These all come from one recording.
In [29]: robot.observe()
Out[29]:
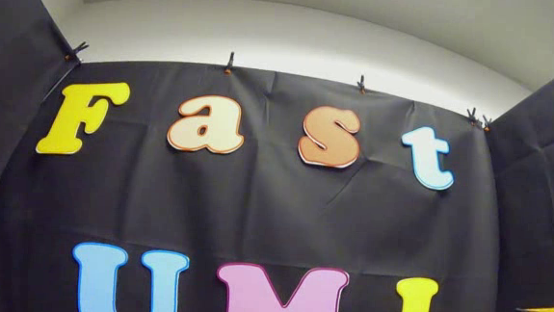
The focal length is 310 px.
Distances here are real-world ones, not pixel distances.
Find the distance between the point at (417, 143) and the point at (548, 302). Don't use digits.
sixty-four centimetres
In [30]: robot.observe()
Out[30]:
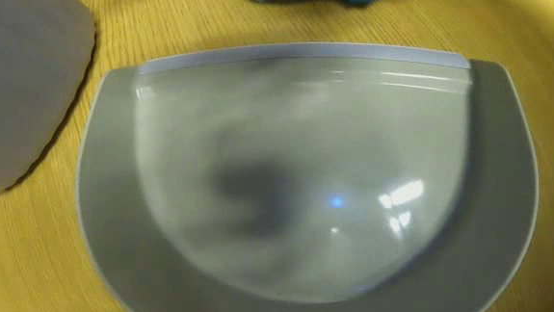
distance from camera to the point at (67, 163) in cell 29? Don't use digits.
sixty-nine centimetres
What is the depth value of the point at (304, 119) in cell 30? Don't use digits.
fourteen centimetres
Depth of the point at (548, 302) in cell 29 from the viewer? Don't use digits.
forty-four centimetres
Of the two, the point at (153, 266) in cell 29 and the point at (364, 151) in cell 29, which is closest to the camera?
the point at (153, 266) in cell 29
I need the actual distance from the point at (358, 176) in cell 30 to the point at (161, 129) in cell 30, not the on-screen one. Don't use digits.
ten centimetres
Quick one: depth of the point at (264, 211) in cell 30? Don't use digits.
fourteen centimetres
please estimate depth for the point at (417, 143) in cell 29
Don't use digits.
eighty-five centimetres
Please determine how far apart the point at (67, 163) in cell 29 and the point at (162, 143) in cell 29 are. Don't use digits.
twenty-eight centimetres
